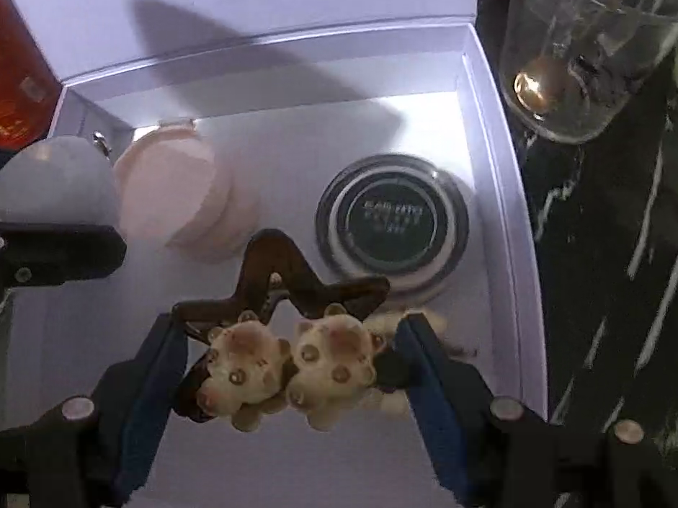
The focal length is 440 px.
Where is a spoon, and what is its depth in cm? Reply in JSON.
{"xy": [537, 86], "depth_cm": 17.9}
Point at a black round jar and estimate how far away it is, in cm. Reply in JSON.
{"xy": [391, 218], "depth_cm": 16.9}
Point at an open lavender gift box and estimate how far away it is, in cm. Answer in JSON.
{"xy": [502, 168], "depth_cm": 15.7}
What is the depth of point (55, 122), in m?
0.21
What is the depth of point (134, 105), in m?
0.23
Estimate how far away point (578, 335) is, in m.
0.17
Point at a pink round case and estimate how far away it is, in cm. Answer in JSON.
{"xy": [179, 197], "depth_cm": 18.4}
